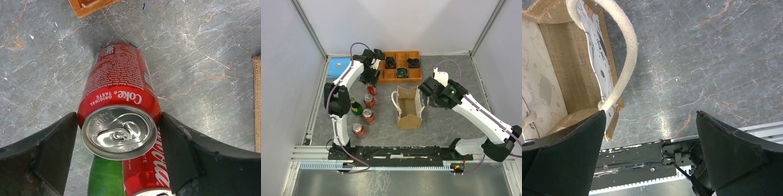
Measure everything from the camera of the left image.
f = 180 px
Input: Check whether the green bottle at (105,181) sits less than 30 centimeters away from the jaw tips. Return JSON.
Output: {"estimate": true}
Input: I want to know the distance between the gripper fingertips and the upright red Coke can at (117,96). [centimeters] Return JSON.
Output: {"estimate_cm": 4.0}
